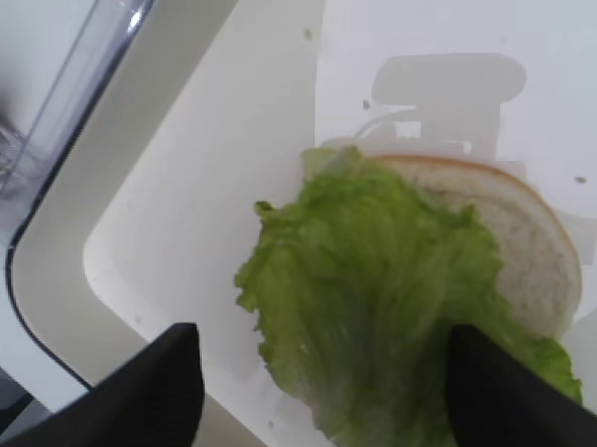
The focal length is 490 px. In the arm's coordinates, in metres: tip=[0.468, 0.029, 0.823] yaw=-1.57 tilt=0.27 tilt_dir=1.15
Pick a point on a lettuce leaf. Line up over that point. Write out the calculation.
Lettuce leaf: pixel (361, 274)
Spot straight below the gripper: (331, 347)
Gap right in the picture ≈ 0.007 m
Gap up in the picture ≈ 0.020 m
Picture right, in the arm's axes = (cos(yaw), sin(yaw)) = (cos(-1.57), sin(-1.57)) = (0.001, -1.000)
Picture up, in the arm's axes = (-sin(yaw), cos(yaw)) = (1.000, 0.001)
Move = gap right × picture right + gap up × picture up = 0.007 × (0.001, -1.000) + 0.020 × (1.000, 0.001) = (0.020, -0.007) m
New position = tip + move = (0.468, 0.029) + (0.020, -0.007) = (0.488, 0.022) m
Length of the move = √(0.020² + (-0.007)²) = 0.021 m
Lined up already (within 0.02 m)? 0.021 ≥ 0.02, so no
